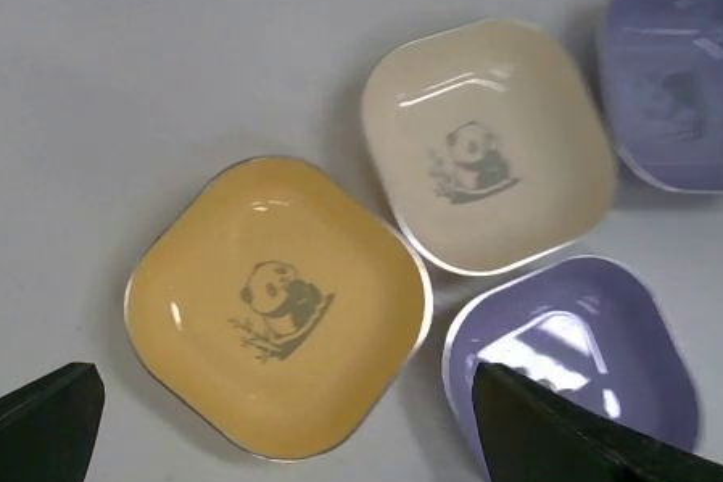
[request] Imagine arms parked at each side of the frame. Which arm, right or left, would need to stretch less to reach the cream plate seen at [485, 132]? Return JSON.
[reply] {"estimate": "right"}
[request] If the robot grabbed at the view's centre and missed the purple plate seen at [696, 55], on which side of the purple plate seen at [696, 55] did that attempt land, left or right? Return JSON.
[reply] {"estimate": "left"}
